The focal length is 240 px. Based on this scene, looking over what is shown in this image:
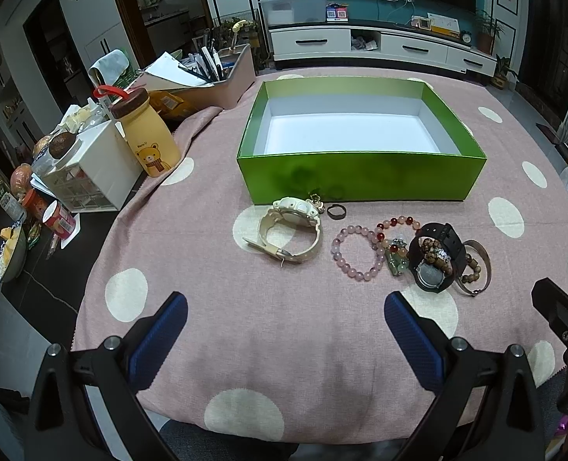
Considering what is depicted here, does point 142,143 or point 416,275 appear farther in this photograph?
point 142,143

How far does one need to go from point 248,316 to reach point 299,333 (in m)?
0.050

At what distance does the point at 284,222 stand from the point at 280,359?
5.66 inches

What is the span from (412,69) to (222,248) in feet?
6.884

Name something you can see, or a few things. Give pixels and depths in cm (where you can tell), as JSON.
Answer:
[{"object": "pink bead bracelet", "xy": [357, 252]}, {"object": "pen holder", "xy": [222, 79], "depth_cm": 41.1}, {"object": "dark ring", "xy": [336, 212]}, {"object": "black watch", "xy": [435, 256], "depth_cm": 20.0}, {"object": "yellow bear bottle", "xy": [148, 138], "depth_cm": 29.4}, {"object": "red bead bracelet", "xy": [398, 223]}]

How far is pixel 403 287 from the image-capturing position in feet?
0.668

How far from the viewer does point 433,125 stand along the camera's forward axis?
299 millimetres

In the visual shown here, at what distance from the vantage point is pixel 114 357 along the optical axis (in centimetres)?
5.6

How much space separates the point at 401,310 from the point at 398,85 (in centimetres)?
37.2

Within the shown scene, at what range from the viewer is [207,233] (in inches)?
10.59

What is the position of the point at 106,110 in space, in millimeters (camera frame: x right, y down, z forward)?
(-435, -288, 408)

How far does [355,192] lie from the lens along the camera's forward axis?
0.252 m

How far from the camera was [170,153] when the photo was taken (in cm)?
33.8

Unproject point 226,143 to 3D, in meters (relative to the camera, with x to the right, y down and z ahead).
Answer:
(-0.094, -0.143, 0.365)

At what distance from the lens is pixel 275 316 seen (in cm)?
20.8

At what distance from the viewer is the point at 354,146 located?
31.5 cm

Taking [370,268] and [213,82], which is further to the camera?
[213,82]

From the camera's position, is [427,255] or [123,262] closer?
[427,255]
